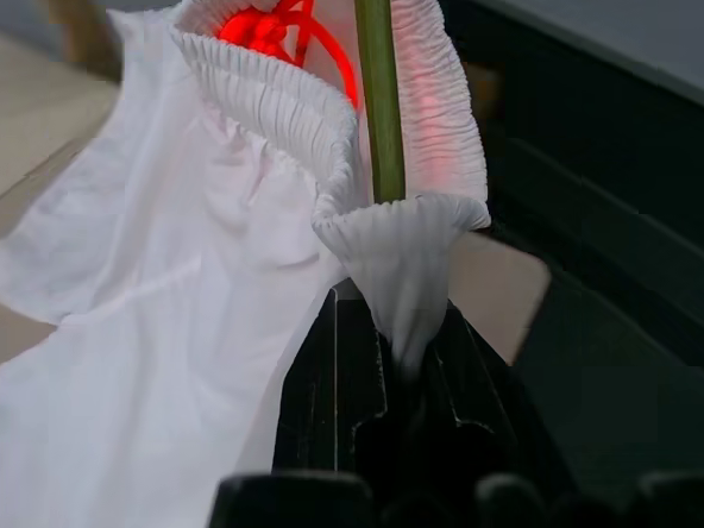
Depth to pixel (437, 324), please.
2.7 in

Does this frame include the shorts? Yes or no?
yes

